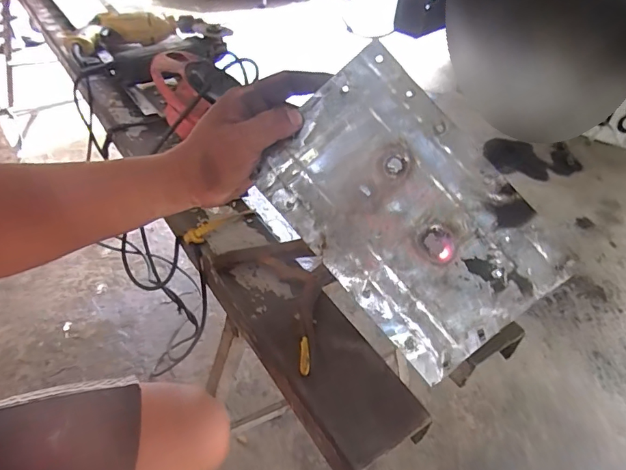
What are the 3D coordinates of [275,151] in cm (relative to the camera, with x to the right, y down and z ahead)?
(-3.2, -7.3, 38.6)

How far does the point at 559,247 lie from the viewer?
1.213 ft

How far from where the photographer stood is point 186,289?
44.58 inches

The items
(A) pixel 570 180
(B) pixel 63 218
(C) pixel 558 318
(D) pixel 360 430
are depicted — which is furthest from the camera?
(A) pixel 570 180

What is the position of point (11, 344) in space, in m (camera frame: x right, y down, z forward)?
(-0.664, 0.242, 0.977)

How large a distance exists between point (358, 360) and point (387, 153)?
22.0 cm

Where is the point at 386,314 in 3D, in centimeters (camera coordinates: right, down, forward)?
(6.2, 6.8, 37.6)

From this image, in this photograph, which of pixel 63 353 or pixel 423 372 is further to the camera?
pixel 63 353

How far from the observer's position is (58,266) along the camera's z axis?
114.7 centimetres

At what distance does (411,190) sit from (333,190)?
0.222 feet

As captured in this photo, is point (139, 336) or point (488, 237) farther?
point (139, 336)

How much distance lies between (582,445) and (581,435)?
0.02 metres

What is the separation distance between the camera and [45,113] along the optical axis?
5.234 feet

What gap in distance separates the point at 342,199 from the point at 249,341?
8.27 inches

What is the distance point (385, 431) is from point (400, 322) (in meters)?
0.11

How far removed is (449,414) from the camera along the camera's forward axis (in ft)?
3.09

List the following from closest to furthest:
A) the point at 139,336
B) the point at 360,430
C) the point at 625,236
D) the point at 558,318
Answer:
the point at 360,430 → the point at 139,336 → the point at 558,318 → the point at 625,236

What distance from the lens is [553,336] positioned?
1.13 metres

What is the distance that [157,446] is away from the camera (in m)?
0.51

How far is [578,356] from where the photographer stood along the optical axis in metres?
1.09

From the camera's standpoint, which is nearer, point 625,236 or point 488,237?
point 488,237

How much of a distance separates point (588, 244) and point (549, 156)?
49.9 cm

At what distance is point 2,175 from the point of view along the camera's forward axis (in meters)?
0.36
